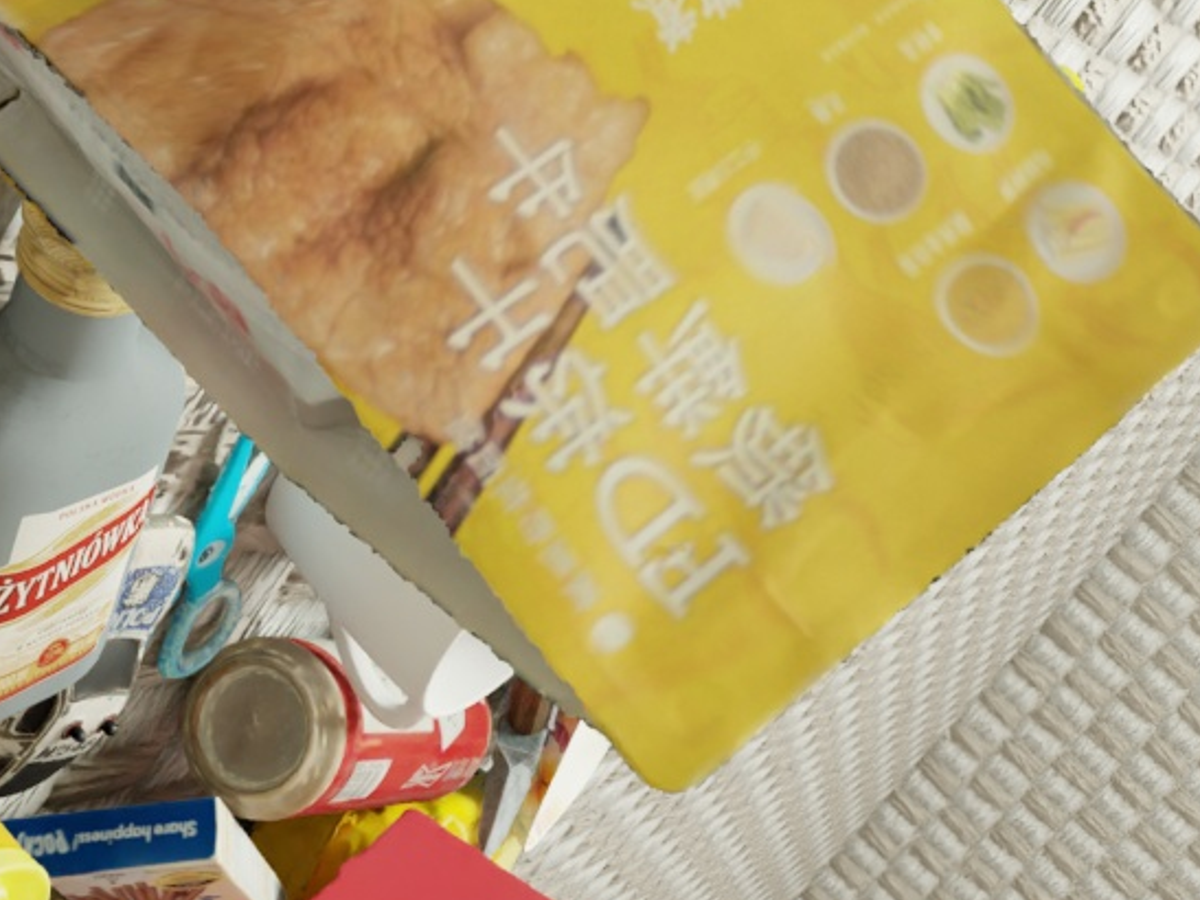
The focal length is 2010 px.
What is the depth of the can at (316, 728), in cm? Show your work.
Opposite edges: (185, 750), (490, 708)
True span ≈ 12.2 cm
Span in pixels = √((490 - 185)² + (750 - 708)²) = 308 px
Distance = focal length × true span / span in pixels = 2010 × 12.2 / 308 = 79.6 cm
